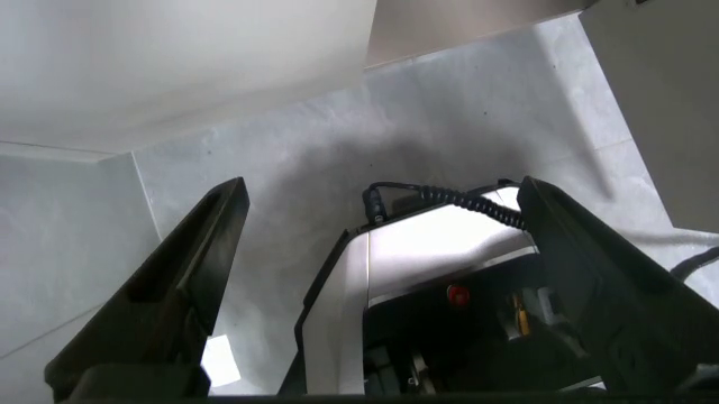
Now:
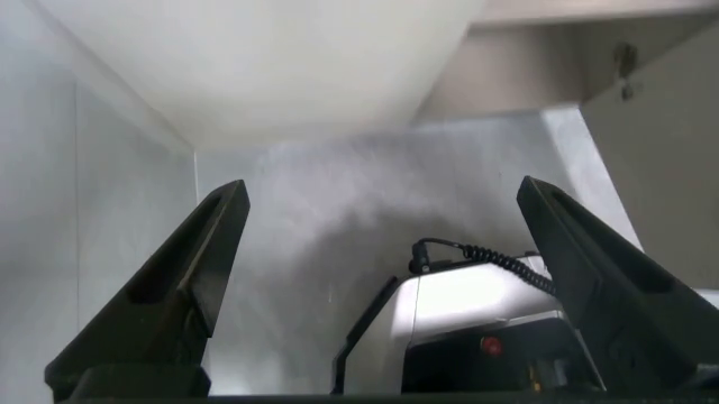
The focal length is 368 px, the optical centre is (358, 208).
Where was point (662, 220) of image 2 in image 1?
[677, 158]
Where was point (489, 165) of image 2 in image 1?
[470, 101]
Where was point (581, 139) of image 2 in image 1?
[585, 50]
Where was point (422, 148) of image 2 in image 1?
[388, 92]
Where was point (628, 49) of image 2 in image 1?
out of view
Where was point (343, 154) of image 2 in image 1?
[293, 114]
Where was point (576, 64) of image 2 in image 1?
out of view
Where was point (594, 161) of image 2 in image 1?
[601, 76]
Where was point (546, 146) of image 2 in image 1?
[540, 66]
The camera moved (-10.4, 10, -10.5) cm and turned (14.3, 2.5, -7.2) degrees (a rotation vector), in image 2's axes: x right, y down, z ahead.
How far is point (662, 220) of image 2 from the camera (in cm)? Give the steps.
Same point in image 1: (677, 158)
Lens distortion: small
With the camera's turn undone = (677, 158) rotated by (-14.3, -2.5, 7.2) degrees = (651, 289)
Disparity in y = 289 - 220 = 69 px
Pixels from centre = 289 - 208 = 81 px
Depth = (focal length * move down - pixels from centre * move ahead) / disparity = (368 * 10 - 81 * (-10.5)) / 69 = (3680 - (-850.5)) / 69 = 4530.5 / 69 = 65.7 cm
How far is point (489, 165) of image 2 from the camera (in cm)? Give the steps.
Same point in image 1: (470, 101)
Lens distortion: small
With the camera's turn undone = (470, 101) rotated by (-14.3, -2.5, 7.2) degrees = (455, 209)
Disparity in y = 209 - 165 = 44 px
Pixels from centre = 209 - 208 = 1 px
Depth = (focal length * move down - pixels from centre * move ahead) / disparity = (368 * 10 - 1 * (-10.5)) / 44 = (3680 - (-10.5)) / 44 = 3690.5 / 44 = 83.9 cm
